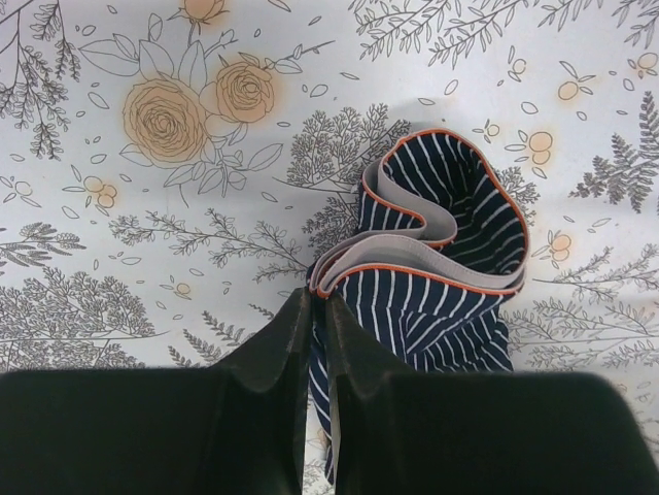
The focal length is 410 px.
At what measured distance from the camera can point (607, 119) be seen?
0.19 m

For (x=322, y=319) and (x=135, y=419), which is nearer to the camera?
(x=135, y=419)

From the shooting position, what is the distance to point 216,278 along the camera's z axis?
0.752 feet

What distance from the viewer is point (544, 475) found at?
2.9 cm

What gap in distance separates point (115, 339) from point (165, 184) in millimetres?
112

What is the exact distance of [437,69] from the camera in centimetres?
17.8

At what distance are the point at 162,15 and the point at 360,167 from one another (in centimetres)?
10.8

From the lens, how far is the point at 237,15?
168 mm

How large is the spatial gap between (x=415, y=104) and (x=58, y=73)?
16.2 centimetres

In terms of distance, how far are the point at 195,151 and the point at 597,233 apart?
8.45 inches

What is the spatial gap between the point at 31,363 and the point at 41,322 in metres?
0.04

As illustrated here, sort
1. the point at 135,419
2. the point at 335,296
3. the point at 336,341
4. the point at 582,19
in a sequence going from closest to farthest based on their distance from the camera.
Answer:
the point at 135,419 < the point at 336,341 < the point at 335,296 < the point at 582,19

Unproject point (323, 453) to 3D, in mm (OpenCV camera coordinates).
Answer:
(2, 151, 302)

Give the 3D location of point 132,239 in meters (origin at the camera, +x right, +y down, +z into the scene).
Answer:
(-0.102, -0.006, 0.218)

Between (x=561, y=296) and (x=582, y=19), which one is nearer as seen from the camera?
(x=582, y=19)

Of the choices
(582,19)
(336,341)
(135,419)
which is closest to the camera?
(135,419)

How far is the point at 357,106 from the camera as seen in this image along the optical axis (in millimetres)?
185

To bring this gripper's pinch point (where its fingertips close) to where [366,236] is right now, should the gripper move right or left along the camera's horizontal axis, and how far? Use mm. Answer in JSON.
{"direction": "right", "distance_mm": 18}

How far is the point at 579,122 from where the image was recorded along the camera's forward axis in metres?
0.19

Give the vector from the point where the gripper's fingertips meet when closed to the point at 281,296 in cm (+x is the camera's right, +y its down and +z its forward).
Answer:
(-2.2, 0.8, 8.5)

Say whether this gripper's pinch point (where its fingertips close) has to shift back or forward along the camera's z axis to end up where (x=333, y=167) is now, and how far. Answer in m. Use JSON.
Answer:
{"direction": "forward", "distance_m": 0.049}

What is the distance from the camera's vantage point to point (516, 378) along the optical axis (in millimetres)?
33

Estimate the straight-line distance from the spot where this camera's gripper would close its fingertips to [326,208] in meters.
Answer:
0.07

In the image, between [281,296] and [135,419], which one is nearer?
[135,419]

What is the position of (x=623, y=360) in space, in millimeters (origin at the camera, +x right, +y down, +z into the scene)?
(195, 70, 258)

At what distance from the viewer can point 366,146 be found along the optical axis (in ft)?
0.64

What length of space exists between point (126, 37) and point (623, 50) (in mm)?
216
